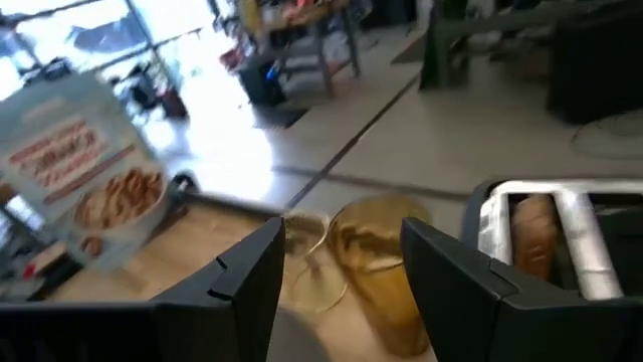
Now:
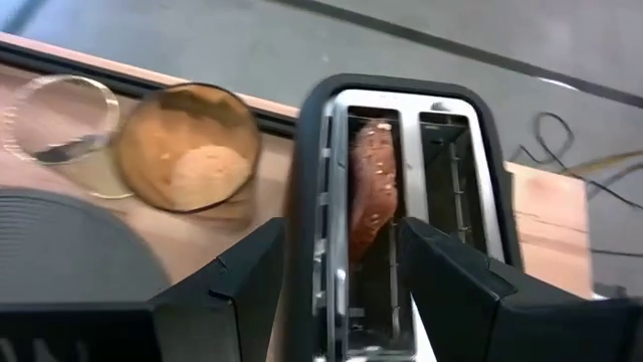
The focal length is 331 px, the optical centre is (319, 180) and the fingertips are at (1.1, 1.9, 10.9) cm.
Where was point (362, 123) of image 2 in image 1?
[521, 201]
